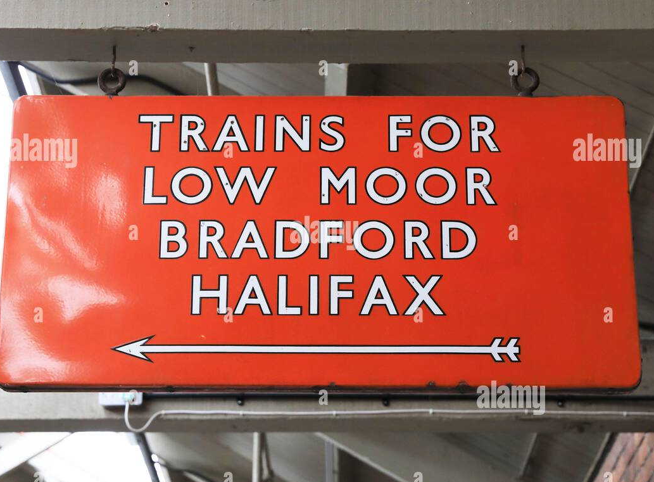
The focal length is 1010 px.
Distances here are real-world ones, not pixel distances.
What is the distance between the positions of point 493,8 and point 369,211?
653 millimetres

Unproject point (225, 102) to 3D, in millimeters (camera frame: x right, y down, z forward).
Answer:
(-251, -343, 2500)

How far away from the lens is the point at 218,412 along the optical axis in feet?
16.8

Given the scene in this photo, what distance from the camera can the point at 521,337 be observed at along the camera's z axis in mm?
2263

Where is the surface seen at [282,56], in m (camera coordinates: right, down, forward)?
(-0.12, -0.49, 2.67)

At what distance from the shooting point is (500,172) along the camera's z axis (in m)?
2.41

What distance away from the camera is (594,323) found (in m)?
2.27

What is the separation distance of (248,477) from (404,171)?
810 centimetres

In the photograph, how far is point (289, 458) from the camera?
354 inches

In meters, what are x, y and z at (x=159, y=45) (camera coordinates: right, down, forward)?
(-0.43, -0.51, 2.62)

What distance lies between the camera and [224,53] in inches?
104

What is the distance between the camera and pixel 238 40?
2.60 metres

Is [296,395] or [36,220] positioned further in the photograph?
[296,395]

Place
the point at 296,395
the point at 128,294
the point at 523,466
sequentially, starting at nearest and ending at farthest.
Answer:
the point at 128,294, the point at 296,395, the point at 523,466

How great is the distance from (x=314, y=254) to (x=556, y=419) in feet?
10.2

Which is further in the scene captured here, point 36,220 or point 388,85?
point 388,85

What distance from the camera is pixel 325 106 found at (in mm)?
2502

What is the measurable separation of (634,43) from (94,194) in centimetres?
141

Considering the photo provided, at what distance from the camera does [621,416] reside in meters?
4.97

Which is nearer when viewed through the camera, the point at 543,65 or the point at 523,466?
the point at 543,65

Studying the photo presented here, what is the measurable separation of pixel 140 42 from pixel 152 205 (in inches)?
19.2

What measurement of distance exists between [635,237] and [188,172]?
2968mm

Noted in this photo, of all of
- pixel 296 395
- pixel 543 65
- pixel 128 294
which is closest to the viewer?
pixel 128 294
